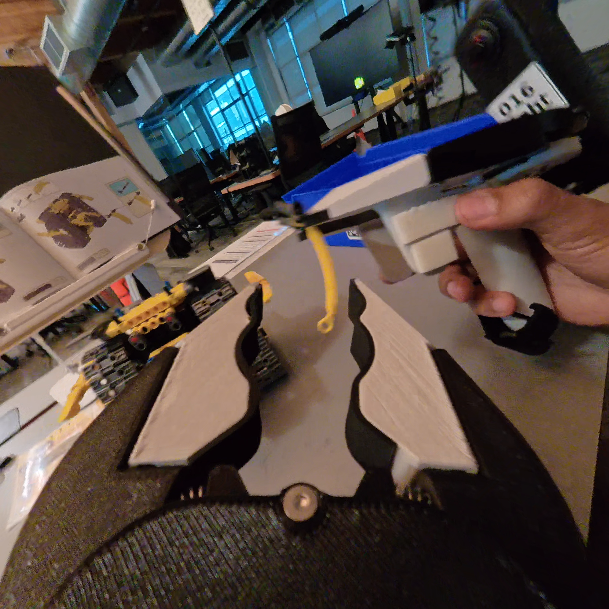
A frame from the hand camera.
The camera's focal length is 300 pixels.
Prompt: Need the closer of the grey table at (548,419) and the surface at (597,491) to the camera.
Response: The surface at (597,491).

Prompt: Tell me the distance from the viewpoint to the surface at (420,61).
Response: 483.6 cm.

Prompt: How far away does the open instruction booklet at (41,238) sit from the point where this was shot?
Response: 38.4 cm.

